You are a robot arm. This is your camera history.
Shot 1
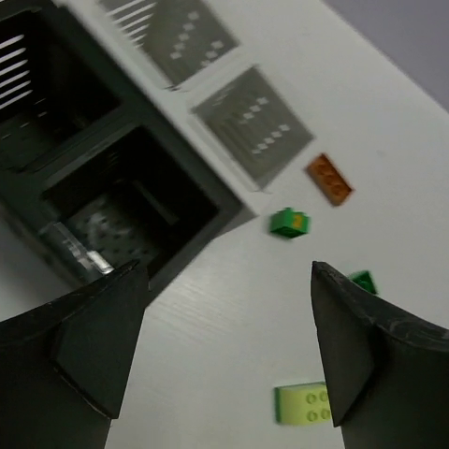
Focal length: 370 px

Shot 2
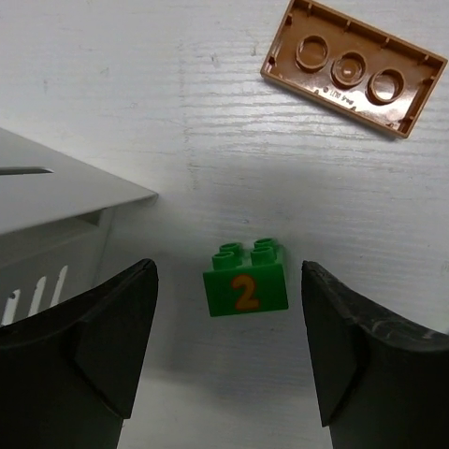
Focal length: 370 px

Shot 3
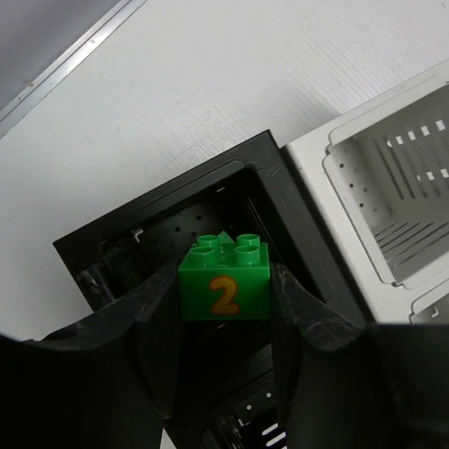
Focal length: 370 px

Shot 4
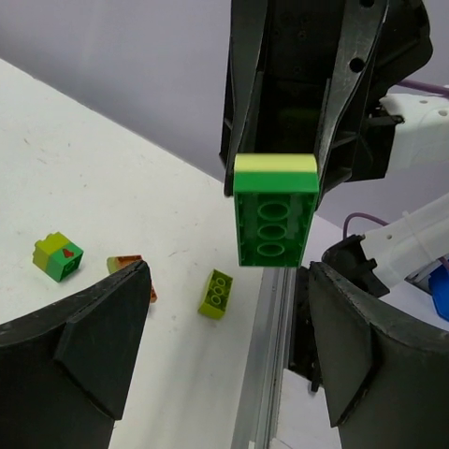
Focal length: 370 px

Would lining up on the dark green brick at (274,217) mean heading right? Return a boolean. true
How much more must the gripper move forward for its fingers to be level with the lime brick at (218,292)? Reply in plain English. 164 millimeters along the approach axis.
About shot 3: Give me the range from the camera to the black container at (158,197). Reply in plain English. Somewhere near 159 millimeters.
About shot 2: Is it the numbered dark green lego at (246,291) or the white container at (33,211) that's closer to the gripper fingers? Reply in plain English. The numbered dark green lego, it's closer.
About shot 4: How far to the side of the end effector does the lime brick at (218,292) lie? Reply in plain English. Should be 26 millimeters to the left.
